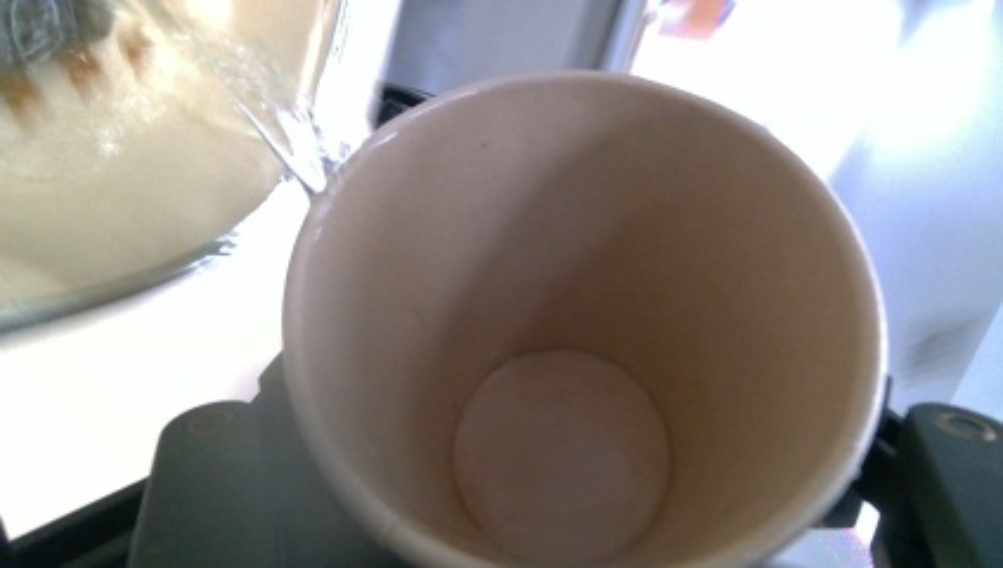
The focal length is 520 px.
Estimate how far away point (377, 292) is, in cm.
9.4
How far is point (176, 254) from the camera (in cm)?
24.3
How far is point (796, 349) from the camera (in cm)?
8.3
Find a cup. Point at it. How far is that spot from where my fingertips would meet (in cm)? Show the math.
Where the fingertips would meet: pixel (540, 322), depth: about 11.2 cm
Cup: pixel (592, 320), depth: about 15.7 cm
Ahead = object depth - fingertip depth = 15.7 - 11.2 = 4.5 cm
Right of the fingertips: about 1.9 cm
Down from the fingertips: about 0.3 cm
Straight-line distance = sqrt(ahead^2 + right^2 + down^2) = sqrt(4.5^2 + 1.9^2 + 0.3^2) = 4.9 cm
